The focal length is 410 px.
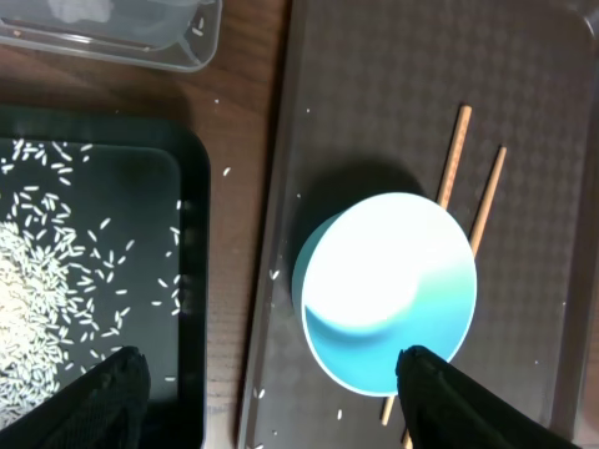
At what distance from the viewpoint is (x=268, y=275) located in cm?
25.9

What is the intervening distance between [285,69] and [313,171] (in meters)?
0.067

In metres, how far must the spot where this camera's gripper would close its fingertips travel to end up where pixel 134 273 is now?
0.158

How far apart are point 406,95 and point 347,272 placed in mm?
133

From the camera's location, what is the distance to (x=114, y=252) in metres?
0.221

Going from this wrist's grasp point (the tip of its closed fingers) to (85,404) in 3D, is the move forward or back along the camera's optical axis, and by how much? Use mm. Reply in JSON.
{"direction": "back", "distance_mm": 27}

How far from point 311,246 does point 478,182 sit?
161 mm

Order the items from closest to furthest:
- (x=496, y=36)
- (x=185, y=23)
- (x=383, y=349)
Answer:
(x=185, y=23), (x=383, y=349), (x=496, y=36)

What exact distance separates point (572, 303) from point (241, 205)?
30.6 cm

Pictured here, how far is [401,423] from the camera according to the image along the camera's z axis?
306 millimetres

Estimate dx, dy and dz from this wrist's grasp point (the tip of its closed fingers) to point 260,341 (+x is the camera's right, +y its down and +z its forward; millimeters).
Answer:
(-18, 41, 164)

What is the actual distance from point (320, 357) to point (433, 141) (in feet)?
0.576

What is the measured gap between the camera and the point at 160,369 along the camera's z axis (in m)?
0.235

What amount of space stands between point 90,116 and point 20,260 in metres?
0.086

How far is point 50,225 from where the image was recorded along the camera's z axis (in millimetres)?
208

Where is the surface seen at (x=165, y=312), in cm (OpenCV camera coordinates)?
(-8.0, 5.2, 23.5)

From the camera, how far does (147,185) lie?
22.7 centimetres

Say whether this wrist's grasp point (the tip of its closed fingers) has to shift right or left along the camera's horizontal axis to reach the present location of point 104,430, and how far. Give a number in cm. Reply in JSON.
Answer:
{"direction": "left", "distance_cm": 3.1}

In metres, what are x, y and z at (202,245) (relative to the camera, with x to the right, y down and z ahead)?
(-0.053, 0.011, 0.220)

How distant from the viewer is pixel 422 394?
0.087m

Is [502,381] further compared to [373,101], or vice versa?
[502,381]

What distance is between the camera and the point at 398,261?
28.8cm

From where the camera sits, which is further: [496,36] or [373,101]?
[496,36]

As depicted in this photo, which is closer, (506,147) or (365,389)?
(365,389)

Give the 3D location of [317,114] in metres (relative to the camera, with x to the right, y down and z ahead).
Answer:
(0.011, -0.072, 0.267)

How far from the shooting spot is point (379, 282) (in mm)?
285

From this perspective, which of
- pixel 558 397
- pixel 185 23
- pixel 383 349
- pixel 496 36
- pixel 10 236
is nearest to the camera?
pixel 10 236
